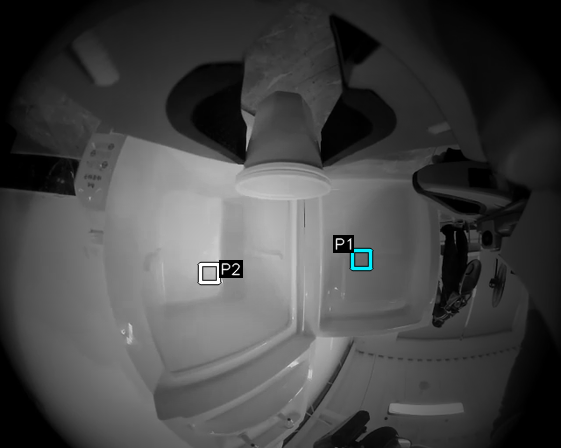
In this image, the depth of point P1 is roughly 25.2 cm.
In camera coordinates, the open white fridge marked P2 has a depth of 27.9 cm.
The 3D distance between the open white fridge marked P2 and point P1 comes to 34.1 cm.
